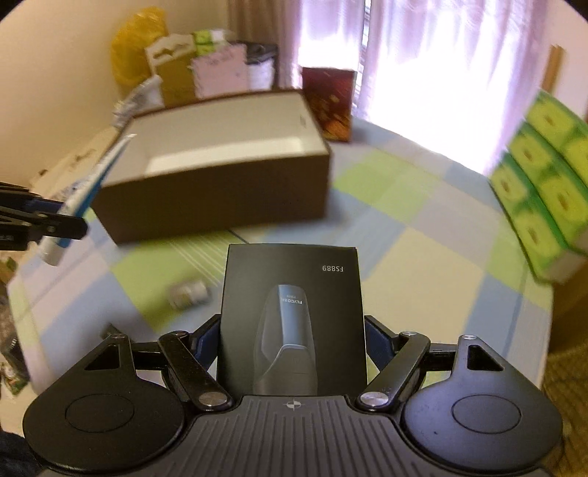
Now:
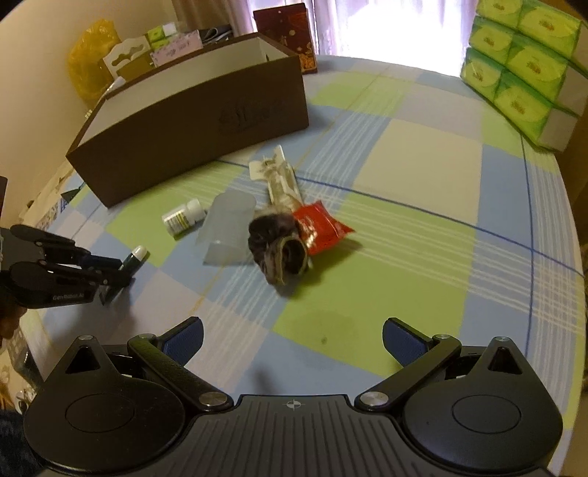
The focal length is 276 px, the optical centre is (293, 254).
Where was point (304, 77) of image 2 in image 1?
[335, 149]
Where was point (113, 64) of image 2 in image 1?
[154, 57]
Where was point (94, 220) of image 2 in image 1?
[101, 253]
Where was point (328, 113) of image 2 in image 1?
[348, 205]
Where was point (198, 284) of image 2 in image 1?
hidden
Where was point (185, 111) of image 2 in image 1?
[207, 183]
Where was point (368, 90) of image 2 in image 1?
[394, 181]
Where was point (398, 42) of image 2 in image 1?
[437, 105]
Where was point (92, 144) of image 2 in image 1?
[110, 188]
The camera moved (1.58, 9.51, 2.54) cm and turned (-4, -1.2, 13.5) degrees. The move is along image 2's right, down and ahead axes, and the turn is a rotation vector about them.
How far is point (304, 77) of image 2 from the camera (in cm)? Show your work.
In image 1: (335, 149)
Lens distortion: too large to triangulate
Depth by eye: about 48.6 cm
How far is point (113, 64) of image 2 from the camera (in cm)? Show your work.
In image 1: (154, 57)
Lens distortion: too large to triangulate
Depth by eye: about 95.7 cm
